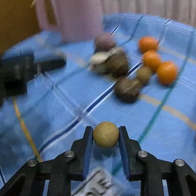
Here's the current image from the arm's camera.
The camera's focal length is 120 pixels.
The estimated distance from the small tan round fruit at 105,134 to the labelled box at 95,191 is 59 millimetres.
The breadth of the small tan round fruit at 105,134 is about 24 millimetres.
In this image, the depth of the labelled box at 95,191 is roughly 94 millimetres.
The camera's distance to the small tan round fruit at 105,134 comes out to 106 millimetres.
